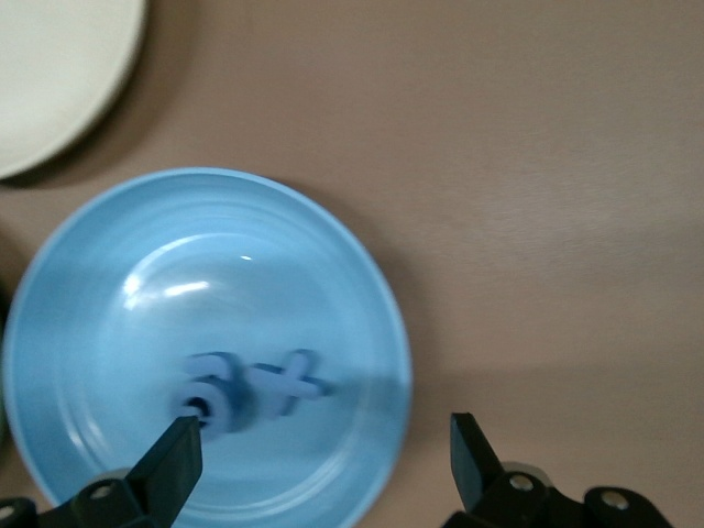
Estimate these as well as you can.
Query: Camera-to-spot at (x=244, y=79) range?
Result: 22.2 centimetres
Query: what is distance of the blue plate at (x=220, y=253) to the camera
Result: 22.0 centimetres
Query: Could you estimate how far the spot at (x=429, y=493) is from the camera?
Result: 22.0 centimetres
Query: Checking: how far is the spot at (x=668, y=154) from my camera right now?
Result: 20.5 centimetres
